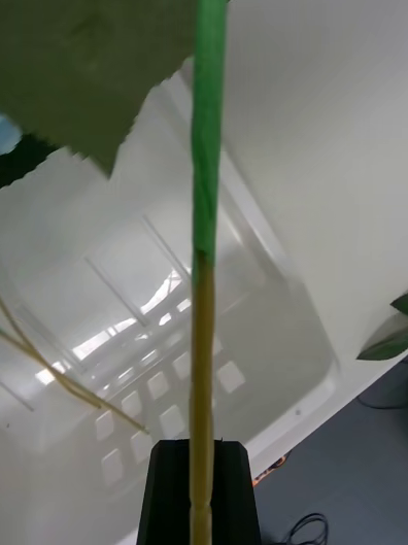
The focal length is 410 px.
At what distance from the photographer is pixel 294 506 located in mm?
1665

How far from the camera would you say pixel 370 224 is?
0.366 meters

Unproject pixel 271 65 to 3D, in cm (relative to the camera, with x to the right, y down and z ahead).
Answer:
(5.0, -15.4, 29.2)

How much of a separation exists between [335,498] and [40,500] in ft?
5.709

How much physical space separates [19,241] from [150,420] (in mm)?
159

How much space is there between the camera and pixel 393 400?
5.433 feet

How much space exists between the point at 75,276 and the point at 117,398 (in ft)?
0.357

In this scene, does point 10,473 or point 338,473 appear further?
point 338,473

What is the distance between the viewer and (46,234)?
0.281 m

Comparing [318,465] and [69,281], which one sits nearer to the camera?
[69,281]

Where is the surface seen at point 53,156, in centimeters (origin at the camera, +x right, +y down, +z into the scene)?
(-10.1, -7.8, 26.5)

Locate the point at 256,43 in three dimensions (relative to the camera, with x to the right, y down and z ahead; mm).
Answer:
(38, -166, 283)

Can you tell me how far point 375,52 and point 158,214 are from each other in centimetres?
21.7

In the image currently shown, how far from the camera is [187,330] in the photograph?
339 mm

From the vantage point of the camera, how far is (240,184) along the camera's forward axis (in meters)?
0.279

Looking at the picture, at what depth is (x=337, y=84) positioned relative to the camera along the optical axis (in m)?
0.312

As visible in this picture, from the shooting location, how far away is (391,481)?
1.780m

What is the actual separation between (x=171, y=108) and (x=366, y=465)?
6.035 ft

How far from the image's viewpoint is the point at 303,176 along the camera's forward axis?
1.084 ft

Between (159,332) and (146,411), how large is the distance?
0.061 m

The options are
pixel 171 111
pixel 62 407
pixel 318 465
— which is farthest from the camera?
pixel 318 465

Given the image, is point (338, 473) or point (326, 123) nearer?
point (326, 123)

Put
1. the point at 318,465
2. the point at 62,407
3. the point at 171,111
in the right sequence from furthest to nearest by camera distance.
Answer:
the point at 318,465
the point at 62,407
the point at 171,111
